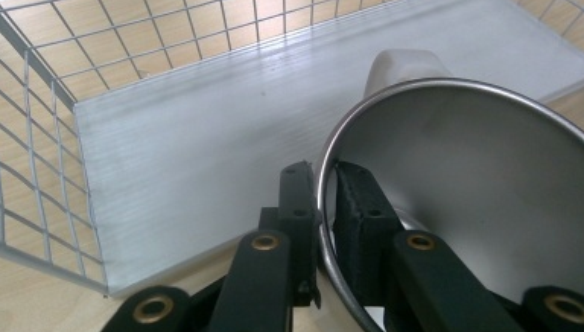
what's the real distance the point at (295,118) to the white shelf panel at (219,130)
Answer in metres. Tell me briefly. About 0.054 m, straight-line.
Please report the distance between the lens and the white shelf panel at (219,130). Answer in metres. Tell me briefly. Estimated at 0.231 m.
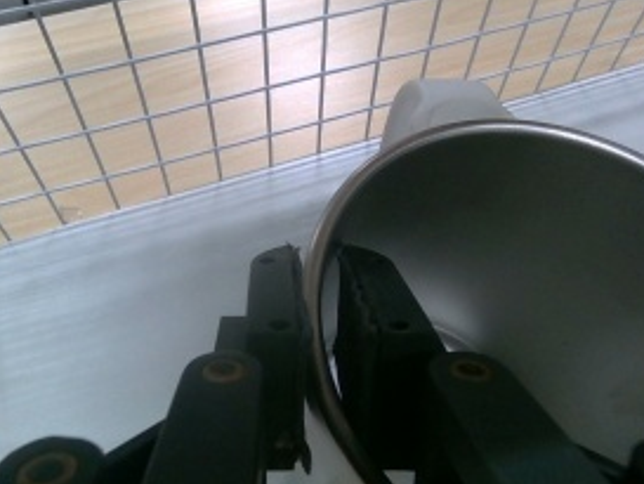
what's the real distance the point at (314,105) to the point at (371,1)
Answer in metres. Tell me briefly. About 0.119 m, straight-line.
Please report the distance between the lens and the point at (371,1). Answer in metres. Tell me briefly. Estimated at 0.360 m.
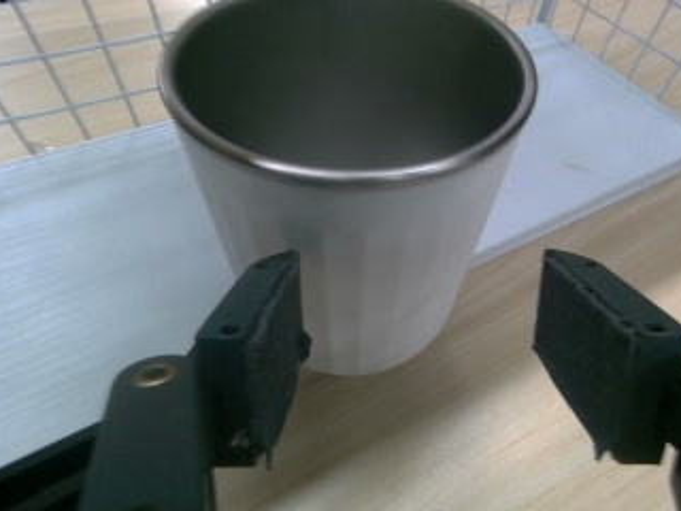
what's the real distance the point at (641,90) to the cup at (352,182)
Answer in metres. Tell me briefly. About 0.286 m, straight-line.
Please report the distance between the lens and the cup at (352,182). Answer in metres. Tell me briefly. Estimated at 0.088 m.
